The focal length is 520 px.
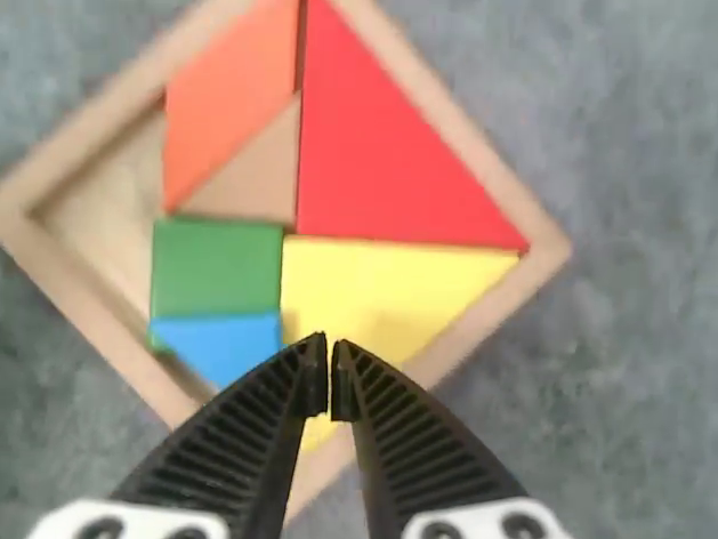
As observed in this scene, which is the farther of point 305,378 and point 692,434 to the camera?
point 692,434

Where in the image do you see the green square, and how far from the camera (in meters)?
[217, 265], 0.146 meters

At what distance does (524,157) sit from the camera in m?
0.17

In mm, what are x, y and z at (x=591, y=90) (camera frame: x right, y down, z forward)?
(75, -58, 169)

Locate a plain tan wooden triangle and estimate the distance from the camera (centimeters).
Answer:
(252, 180), 14.5 centimeters

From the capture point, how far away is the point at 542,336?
0.558 feet

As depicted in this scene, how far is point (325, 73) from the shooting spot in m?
0.15

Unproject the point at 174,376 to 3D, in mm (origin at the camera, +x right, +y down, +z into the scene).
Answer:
(-54, 31, 151)

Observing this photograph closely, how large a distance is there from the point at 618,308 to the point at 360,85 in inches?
4.29

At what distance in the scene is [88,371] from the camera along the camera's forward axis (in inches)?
6.38

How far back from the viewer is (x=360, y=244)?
0.491 feet

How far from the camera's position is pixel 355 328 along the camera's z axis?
153 mm

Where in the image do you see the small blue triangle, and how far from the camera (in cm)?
(219, 339), 14.5 cm

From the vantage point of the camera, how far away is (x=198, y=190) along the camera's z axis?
14.5 centimetres

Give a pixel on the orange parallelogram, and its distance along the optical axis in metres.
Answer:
(231, 88), 0.144 metres

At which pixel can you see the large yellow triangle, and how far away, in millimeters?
(390,282), 152 millimeters

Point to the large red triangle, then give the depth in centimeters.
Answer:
[378,157], 14.8 centimeters

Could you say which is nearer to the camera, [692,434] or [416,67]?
[416,67]

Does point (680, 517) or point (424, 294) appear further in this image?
point (680, 517)

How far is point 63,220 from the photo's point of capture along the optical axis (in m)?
0.15

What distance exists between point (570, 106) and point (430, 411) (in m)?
0.12

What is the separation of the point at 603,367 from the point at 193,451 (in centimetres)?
13.6

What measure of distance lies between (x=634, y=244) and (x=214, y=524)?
0.15 metres
